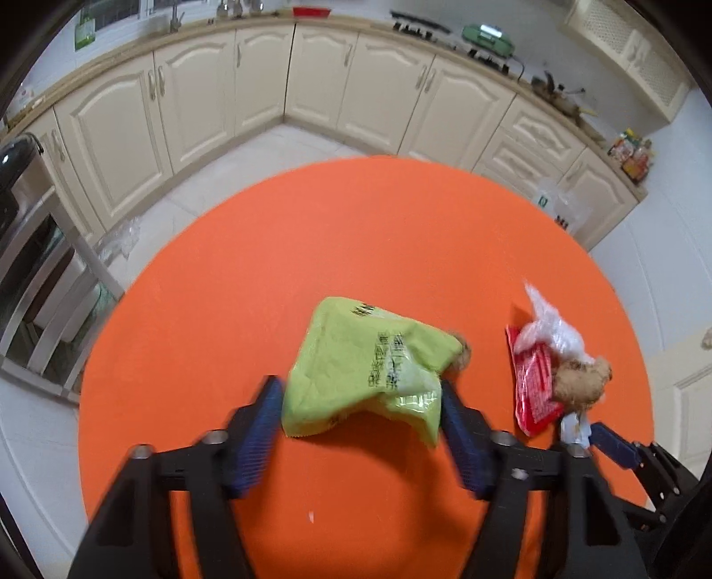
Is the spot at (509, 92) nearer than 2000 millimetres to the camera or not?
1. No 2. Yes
2
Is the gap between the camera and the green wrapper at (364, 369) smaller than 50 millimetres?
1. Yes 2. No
2
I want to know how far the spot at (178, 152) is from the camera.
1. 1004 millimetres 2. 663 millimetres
1
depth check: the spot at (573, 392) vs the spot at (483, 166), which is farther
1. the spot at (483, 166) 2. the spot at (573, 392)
1
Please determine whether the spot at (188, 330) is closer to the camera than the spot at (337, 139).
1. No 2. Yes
2
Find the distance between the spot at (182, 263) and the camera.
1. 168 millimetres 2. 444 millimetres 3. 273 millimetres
1
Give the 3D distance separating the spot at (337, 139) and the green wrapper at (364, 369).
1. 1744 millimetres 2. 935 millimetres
1
